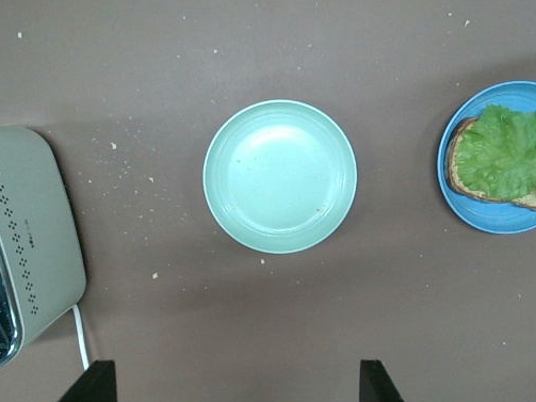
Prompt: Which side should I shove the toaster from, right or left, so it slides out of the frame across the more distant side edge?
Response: Left

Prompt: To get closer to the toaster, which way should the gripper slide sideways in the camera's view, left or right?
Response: Left

